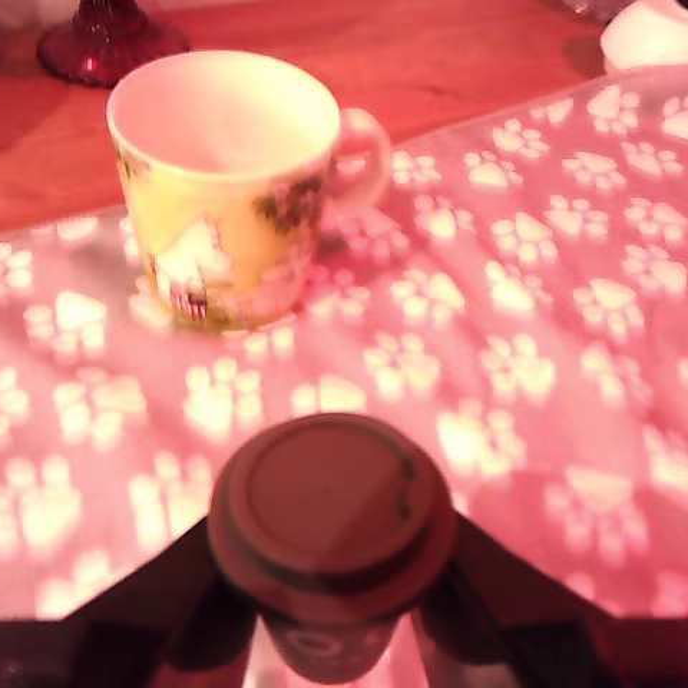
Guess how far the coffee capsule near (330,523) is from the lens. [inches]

Roughly 3.3 inches from the viewpoint.

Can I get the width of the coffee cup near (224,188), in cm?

Maybe 10.7 centimetres.

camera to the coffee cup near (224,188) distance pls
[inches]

Estimated at 8.1 inches.

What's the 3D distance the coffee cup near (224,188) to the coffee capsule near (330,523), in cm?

It's about 14.3 centimetres.

